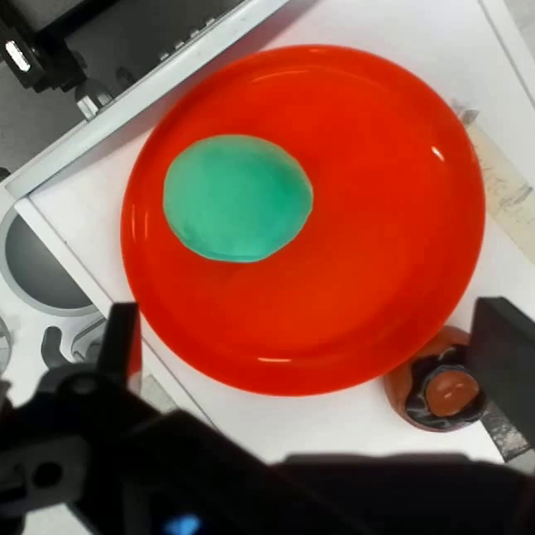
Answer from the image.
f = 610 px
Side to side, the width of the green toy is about 6.7 cm.
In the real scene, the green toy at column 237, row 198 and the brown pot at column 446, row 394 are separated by 16.8 cm, point to point.
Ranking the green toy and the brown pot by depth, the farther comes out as the brown pot.
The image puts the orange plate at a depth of 33.1 cm.
